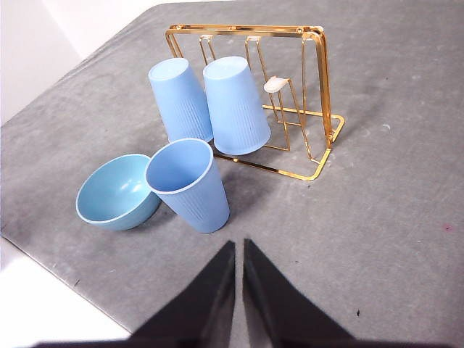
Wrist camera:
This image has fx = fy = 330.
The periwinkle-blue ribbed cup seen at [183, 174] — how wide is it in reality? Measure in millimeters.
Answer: Roughly 70 millimeters.
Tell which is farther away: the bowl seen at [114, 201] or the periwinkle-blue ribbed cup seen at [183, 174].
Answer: The bowl, I'd say.
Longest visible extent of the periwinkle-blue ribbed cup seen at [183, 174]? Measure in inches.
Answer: Best guess, 5 inches.
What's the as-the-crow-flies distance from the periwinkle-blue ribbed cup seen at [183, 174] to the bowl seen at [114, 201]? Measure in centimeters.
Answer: About 15 centimeters.
